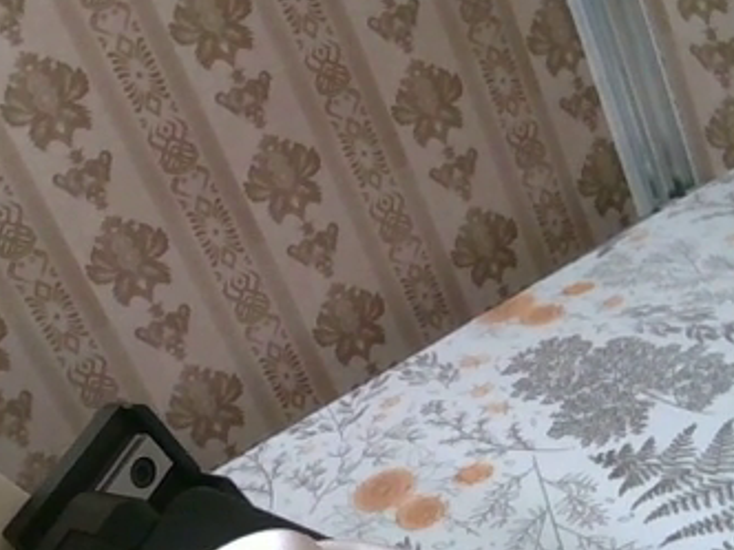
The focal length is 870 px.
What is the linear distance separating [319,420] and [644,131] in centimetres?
41.1

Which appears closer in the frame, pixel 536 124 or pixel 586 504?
pixel 586 504

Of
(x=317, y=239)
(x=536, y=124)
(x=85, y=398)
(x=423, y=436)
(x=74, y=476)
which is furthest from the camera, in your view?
(x=536, y=124)

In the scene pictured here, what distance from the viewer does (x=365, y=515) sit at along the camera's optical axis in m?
0.499

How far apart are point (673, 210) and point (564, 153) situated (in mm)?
117

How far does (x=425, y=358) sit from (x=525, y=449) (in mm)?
174

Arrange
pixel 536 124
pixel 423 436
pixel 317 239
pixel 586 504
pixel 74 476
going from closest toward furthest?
pixel 74 476, pixel 586 504, pixel 423 436, pixel 317 239, pixel 536 124

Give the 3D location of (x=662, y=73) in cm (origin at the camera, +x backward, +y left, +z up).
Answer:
(-80.2, -25.4, 17.4)

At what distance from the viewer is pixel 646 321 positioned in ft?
1.916

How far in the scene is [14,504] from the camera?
0.146 meters

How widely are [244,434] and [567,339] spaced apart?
276mm

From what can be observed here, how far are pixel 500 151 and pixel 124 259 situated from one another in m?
0.342

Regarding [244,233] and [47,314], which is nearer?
[47,314]

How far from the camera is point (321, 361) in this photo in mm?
738

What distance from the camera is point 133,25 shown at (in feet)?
2.101

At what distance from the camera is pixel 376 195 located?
0.741m

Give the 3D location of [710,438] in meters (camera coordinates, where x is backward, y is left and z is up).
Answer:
(-0.449, -0.168, -0.081)

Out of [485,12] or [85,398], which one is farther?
[485,12]

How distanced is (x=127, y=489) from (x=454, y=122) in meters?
0.643

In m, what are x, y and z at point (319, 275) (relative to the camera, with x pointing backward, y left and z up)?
(-0.728, 0.041, 0.000)

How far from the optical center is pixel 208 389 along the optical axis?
699mm

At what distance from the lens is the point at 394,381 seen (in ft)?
2.124

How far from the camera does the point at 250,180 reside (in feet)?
2.276
